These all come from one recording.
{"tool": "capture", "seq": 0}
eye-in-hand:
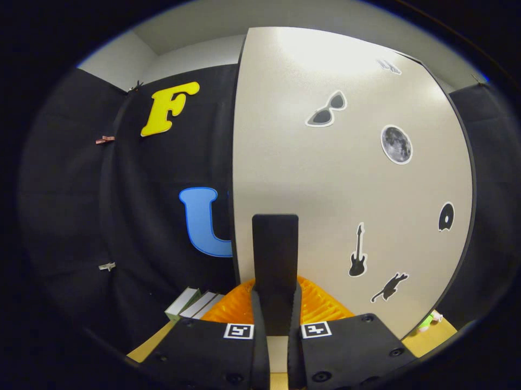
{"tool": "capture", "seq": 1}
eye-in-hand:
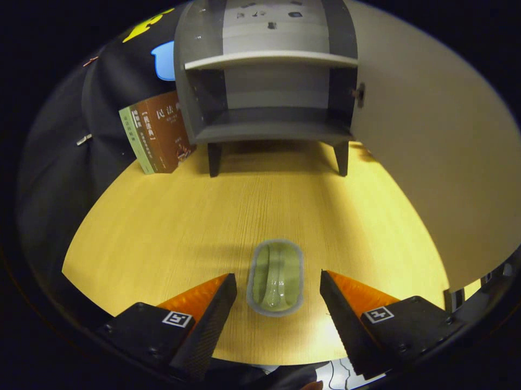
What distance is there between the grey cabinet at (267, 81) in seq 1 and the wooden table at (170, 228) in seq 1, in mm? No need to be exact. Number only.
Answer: 627
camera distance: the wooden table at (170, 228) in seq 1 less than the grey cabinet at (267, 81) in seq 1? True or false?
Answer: true
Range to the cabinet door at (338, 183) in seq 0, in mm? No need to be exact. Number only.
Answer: 147
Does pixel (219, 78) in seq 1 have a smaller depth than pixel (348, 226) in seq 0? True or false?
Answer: false
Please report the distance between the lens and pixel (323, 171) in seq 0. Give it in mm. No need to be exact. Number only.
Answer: 148
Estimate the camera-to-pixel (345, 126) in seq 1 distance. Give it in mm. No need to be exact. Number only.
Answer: 383
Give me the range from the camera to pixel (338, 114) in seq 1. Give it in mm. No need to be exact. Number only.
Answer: 425
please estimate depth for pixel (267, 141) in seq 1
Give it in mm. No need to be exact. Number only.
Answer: 615
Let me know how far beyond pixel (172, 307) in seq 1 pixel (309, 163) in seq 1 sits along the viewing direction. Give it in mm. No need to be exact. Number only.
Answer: 405
